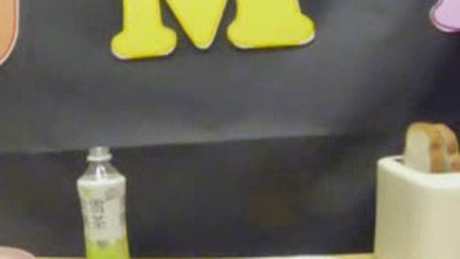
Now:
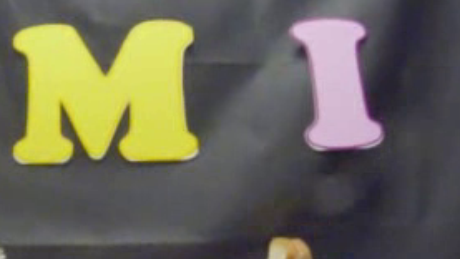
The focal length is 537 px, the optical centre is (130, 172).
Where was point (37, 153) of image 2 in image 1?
[137, 46]
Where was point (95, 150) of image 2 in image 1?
[201, 38]
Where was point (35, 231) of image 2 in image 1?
[141, 131]
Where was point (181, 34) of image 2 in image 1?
out of view
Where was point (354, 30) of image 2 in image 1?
out of view
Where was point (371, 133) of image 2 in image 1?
out of view
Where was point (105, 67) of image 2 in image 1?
out of view
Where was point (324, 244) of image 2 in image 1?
out of view
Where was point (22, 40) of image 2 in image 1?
out of view
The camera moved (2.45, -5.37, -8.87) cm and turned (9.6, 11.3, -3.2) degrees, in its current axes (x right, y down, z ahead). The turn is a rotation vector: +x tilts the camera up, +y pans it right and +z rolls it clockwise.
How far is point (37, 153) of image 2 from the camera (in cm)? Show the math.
Match in image 1: (137, 46)
Lens distortion: too large to triangulate
Depth by eye ≈ 102.5 cm
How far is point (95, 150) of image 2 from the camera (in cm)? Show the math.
Match in image 1: (201, 38)
Lens distortion: too large to triangulate
Depth by eye ≈ 102.8 cm
